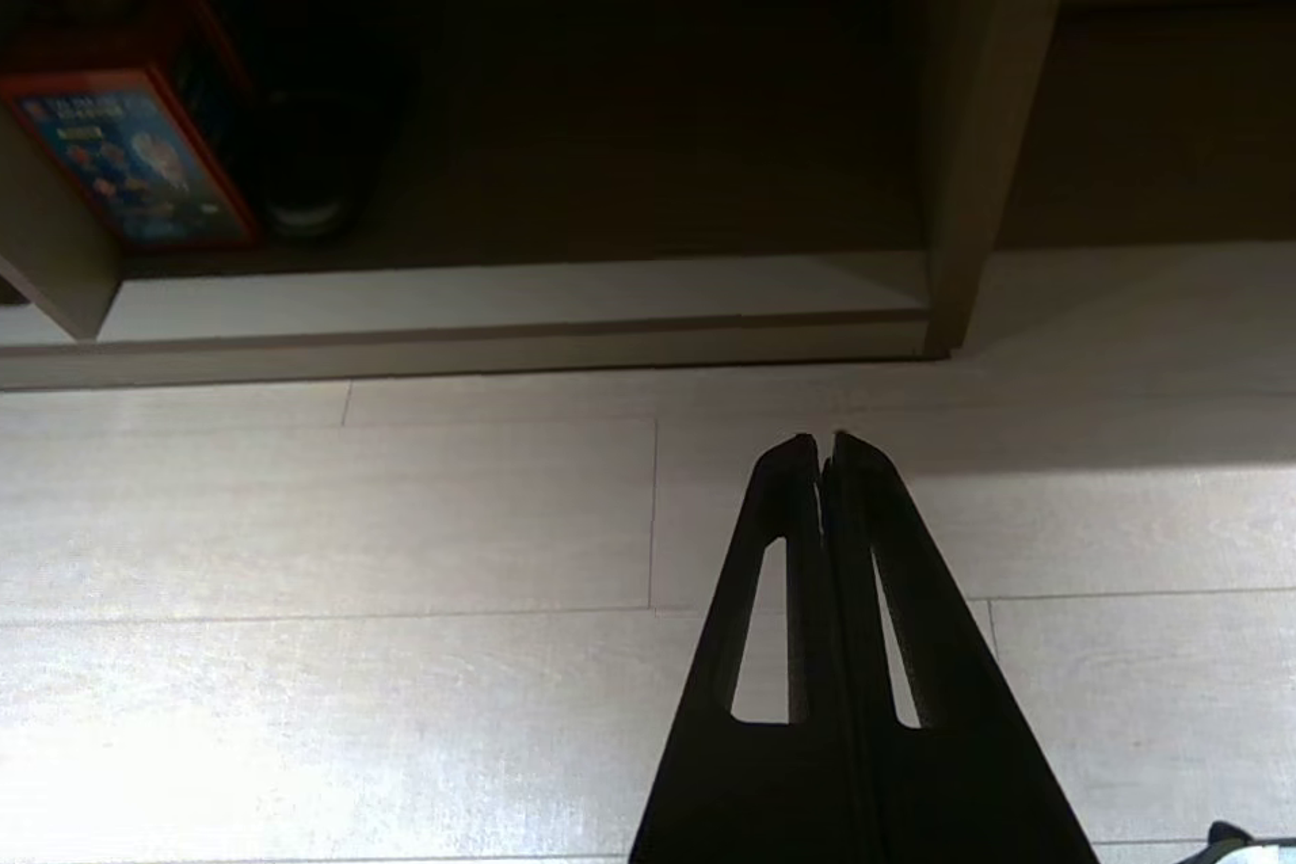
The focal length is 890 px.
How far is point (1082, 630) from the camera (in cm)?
73.5
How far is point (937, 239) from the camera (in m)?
0.761
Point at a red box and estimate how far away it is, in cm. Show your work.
Position in the image: (124, 99)
Edges: (77, 187), (222, 66)
Apparent size = sqrt((222 - 77)**2 + (187 - 66)**2) = 189 px
Real size ~ 16.8 cm
Distance from the camera = focal length * real size / apparent size = 890 * 16.8 / 189 = 79.1 cm
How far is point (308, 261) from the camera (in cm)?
86.0
